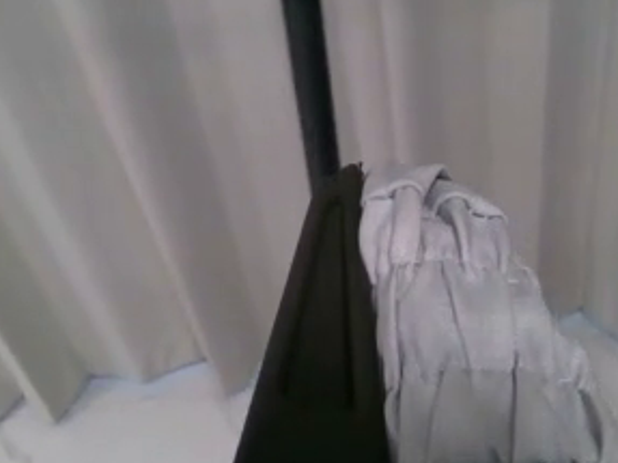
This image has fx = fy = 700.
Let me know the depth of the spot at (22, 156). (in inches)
44.3 in.

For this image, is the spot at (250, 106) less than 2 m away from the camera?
Yes.

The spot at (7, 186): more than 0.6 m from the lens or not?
Yes.

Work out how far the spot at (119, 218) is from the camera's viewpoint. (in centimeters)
124.1 cm.

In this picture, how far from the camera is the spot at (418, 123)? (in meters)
1.122 m.

